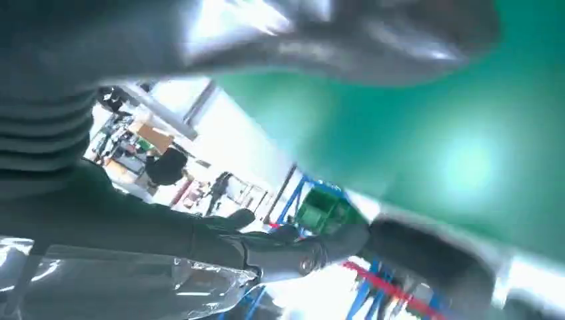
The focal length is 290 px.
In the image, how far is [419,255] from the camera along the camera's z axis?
2.103ft

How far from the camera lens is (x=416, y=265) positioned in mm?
632

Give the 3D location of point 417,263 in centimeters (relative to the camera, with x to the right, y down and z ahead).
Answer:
(29.7, 22.3, 63.3)

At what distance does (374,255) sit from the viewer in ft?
2.313

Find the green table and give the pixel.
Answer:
(433, 133)

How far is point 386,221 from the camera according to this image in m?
0.722

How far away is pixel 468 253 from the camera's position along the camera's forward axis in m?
0.600

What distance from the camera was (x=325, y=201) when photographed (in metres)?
2.607

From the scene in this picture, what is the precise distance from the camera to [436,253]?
62.5 cm

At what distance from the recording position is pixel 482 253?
55.9 centimetres

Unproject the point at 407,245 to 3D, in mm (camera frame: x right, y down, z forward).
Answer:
(289, 193, 666)
